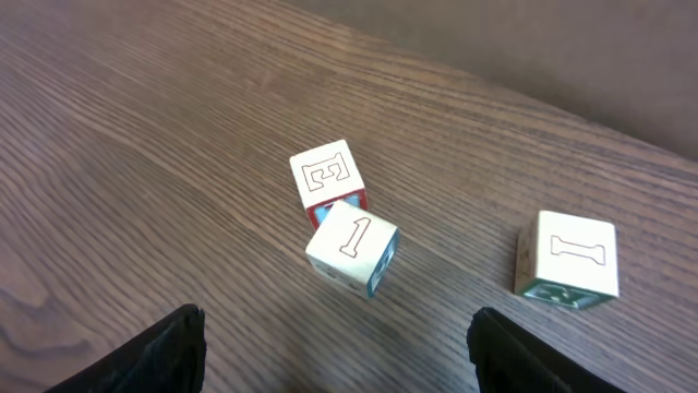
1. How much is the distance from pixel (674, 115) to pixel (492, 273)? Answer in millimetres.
128mm
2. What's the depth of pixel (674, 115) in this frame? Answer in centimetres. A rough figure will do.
18cm
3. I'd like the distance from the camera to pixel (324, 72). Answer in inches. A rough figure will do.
10in
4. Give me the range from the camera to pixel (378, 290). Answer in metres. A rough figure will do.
0.17m
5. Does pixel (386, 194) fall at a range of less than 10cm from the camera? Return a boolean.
false
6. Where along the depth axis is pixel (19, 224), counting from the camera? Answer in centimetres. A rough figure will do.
21cm
